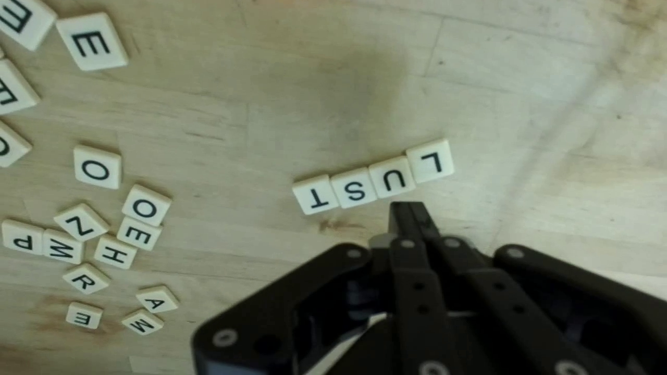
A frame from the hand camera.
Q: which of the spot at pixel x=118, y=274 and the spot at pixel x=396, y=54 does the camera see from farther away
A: The spot at pixel x=118, y=274, I'd say.
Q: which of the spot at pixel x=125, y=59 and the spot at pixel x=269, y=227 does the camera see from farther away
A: The spot at pixel x=269, y=227, I'd say.
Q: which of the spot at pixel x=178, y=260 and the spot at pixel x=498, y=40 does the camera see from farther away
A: The spot at pixel x=178, y=260, I'd say.
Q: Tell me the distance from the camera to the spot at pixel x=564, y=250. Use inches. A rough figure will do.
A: Depth: 8 inches.
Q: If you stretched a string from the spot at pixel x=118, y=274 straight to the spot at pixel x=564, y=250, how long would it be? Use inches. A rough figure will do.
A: About 10 inches.
